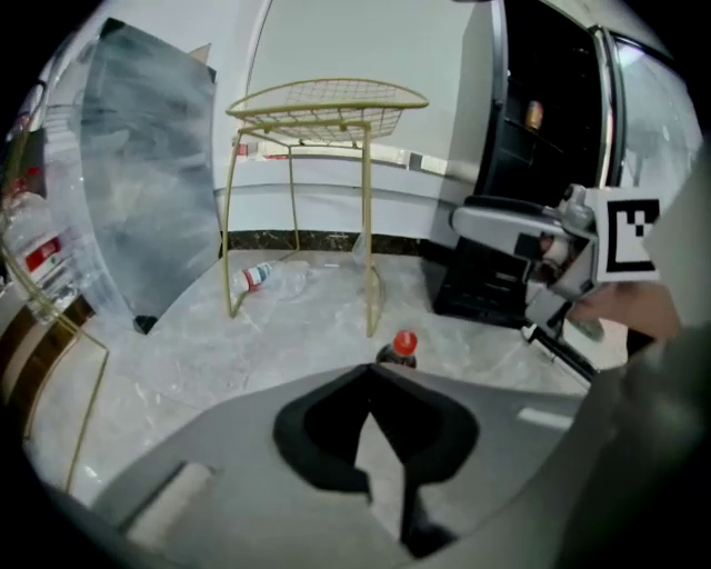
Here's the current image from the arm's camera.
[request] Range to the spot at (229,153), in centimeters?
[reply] About 49.0 centimeters.
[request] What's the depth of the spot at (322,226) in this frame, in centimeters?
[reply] 70.5 centimeters from the camera.
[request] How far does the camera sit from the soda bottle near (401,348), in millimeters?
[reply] It's 194 millimeters away.
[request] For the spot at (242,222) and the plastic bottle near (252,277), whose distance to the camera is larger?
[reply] The spot at (242,222) is further away.
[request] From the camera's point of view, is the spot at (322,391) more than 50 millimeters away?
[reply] Yes.
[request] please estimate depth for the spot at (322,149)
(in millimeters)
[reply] I'd estimate 712 millimeters.
